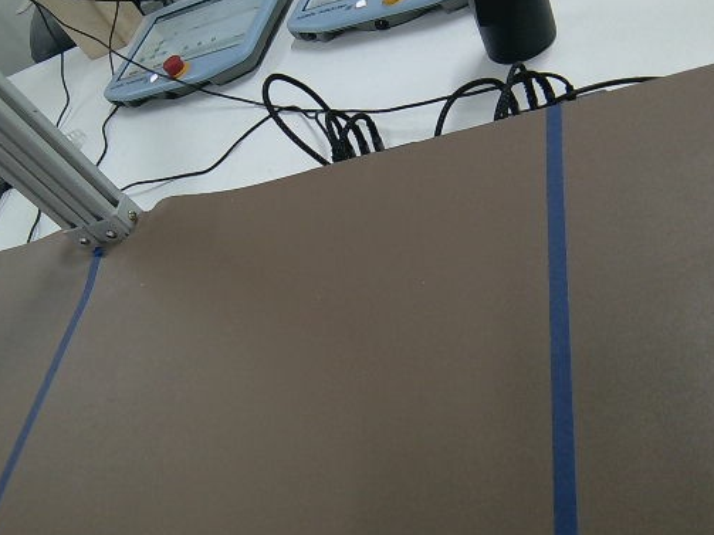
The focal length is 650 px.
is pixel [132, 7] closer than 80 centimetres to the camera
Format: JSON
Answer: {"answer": false}
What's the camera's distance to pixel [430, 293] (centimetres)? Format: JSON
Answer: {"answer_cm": 40.1}
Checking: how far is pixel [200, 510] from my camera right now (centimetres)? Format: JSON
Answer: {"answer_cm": 37.8}
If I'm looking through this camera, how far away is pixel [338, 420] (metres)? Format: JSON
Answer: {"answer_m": 0.374}
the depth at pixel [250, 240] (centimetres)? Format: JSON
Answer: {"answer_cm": 51.0}
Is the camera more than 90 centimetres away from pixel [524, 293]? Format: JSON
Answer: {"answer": false}
